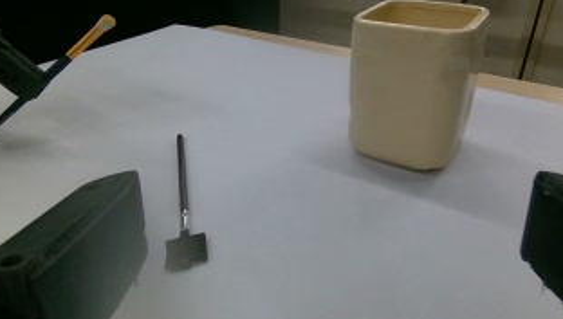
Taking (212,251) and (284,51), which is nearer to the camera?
(212,251)

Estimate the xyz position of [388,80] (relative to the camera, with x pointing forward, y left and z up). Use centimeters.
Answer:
(26.5, -7.4, 5.4)

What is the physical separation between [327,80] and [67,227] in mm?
421

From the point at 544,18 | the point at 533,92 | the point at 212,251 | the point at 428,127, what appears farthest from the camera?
the point at 544,18

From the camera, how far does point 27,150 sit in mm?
363

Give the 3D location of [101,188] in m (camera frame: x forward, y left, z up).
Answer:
(0.084, 0.038, -0.006)

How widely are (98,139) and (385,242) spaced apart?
27.9cm

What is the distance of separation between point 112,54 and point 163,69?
0.385 feet

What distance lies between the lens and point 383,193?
27.9 cm

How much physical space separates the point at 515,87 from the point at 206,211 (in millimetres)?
409

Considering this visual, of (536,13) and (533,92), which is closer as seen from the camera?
(533,92)

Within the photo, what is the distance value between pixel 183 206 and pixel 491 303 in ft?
0.651

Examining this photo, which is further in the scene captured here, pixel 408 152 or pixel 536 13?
pixel 536 13

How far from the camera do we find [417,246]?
0.771ft

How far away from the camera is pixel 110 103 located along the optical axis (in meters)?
0.442

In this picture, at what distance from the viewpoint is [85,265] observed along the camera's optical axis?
0.070 metres

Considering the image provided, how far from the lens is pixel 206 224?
10.43 inches

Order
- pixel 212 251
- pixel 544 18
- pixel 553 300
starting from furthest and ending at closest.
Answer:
pixel 544 18
pixel 212 251
pixel 553 300

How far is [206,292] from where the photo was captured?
0.217 m

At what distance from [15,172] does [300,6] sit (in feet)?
5.338

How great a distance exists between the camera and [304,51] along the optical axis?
55.8 cm

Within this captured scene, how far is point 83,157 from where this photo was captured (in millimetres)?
346

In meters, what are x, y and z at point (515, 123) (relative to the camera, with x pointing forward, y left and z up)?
(0.353, -0.217, 0.034)
